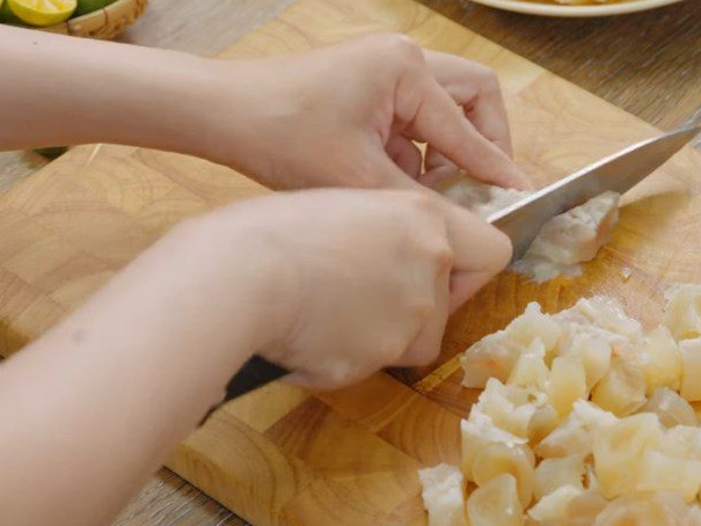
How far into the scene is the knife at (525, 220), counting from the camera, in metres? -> 1.028 metres
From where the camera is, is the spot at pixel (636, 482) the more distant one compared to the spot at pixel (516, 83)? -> No
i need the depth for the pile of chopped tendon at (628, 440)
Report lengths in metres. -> 0.933 metres
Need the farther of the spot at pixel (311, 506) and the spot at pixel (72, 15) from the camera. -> The spot at pixel (72, 15)
